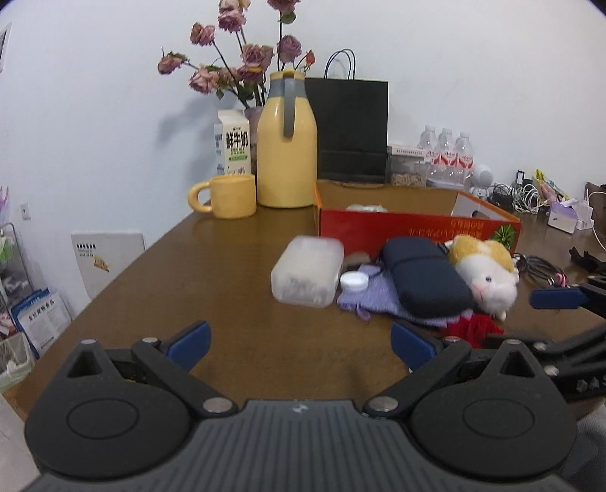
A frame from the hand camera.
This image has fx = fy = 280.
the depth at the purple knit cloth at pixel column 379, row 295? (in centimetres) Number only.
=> 27.6
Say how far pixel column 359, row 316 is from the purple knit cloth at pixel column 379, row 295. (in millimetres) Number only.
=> 33
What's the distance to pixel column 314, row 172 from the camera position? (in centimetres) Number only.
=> 62.5
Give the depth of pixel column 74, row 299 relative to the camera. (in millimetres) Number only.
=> 1079
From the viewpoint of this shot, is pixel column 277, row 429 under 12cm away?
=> Yes.
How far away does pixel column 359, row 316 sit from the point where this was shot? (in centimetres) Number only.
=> 26.1
